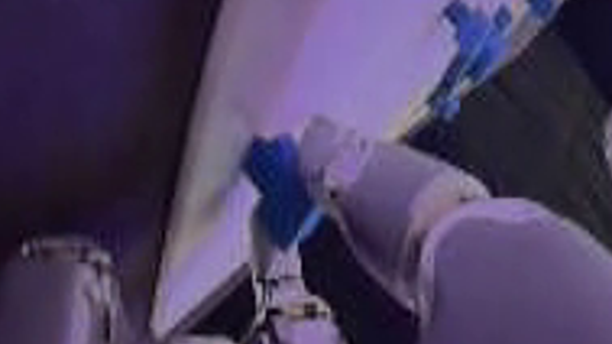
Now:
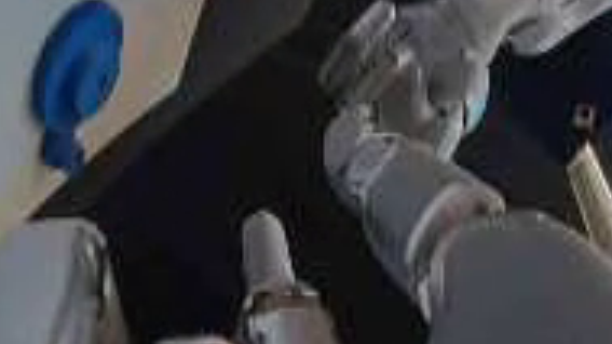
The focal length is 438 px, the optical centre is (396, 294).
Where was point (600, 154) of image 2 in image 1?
out of view
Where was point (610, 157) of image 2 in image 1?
out of view
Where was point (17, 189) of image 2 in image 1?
[405, 117]
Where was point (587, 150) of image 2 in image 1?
out of view
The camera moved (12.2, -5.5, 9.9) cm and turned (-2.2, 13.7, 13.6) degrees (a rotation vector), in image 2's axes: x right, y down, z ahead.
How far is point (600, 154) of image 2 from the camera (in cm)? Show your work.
Same point in image 1: out of view, so can't triangulate
Estimated depth ~ 282.3 cm
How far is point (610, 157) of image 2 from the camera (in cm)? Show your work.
Same point in image 1: out of view, so can't triangulate
Estimated depth ~ 271.6 cm
